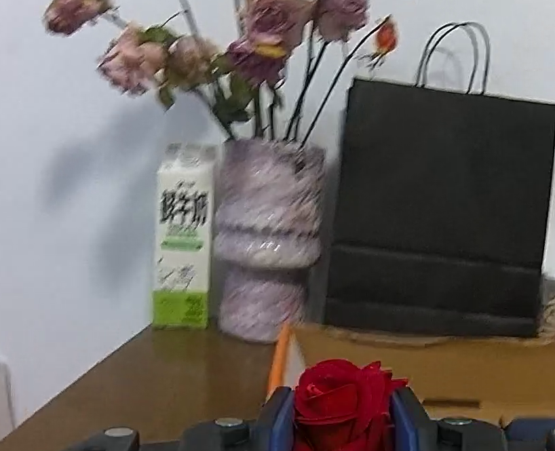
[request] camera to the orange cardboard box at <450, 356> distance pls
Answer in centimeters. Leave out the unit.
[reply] 44.6
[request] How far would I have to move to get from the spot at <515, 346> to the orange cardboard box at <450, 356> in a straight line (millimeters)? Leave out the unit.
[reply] 67
